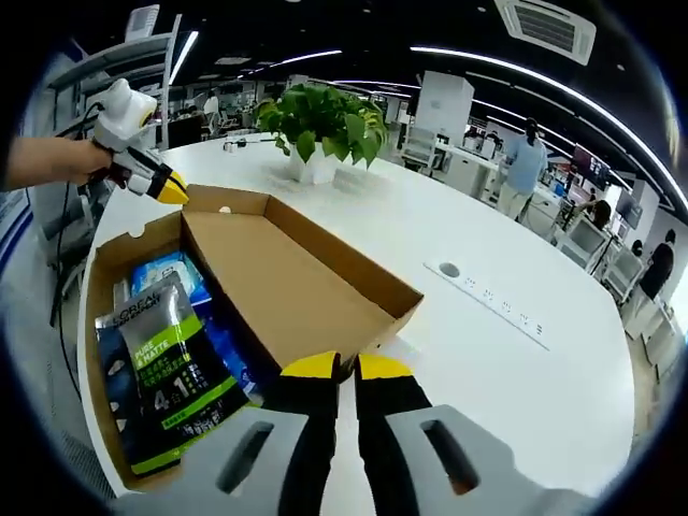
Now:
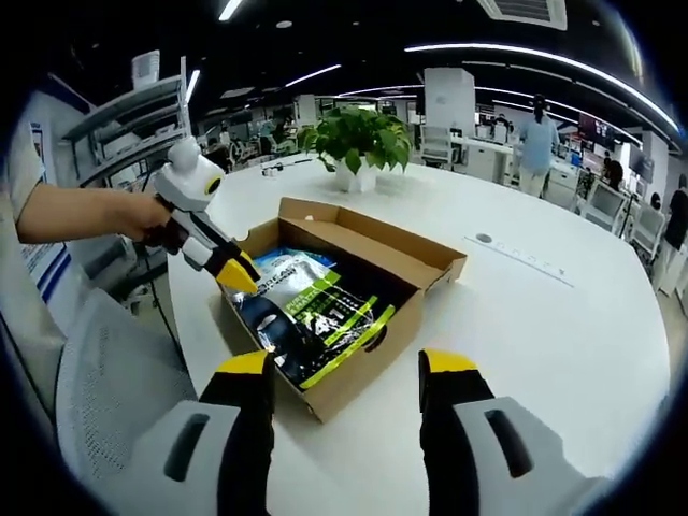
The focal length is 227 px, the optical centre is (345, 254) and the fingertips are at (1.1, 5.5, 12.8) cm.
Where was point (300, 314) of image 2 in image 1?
[145, 372]
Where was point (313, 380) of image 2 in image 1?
[145, 466]
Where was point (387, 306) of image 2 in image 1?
[240, 403]
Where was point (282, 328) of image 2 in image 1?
[126, 383]
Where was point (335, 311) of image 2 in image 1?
[180, 383]
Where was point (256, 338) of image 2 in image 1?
[104, 385]
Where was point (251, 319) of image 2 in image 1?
[105, 356]
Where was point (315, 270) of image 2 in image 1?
[175, 308]
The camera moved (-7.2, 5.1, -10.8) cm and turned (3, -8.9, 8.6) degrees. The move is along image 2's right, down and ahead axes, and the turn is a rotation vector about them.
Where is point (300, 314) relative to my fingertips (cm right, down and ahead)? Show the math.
In image 1: (145, 372)
Lens distortion: too large to triangulate
Depth ≈ 22.6 cm
Right of the camera ≈ -4.6 cm
Down from the camera ≈ 6.3 cm
From the fingertips = (right, down, depth) − fingertips = (-4.6, 6.3, 22.6) − (1.1, 5.5, 12.8) = (-5.7, 0.8, 9.8) cm
Would closing now pinch that exact spot? no
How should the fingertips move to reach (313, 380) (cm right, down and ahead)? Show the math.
In image 1: (145, 466)
Lens distortion: too large to triangulate
Depth ≈ 16.2 cm
Right of the camera ≈ -2.6 cm
Down from the camera ≈ 10.2 cm
From the fingertips = (right, down, depth) − fingertips = (-2.6, 10.2, 16.2) − (1.1, 5.5, 12.8) = (-3.7, 4.7, 3.4) cm
Would closing now pinch that exact spot? no
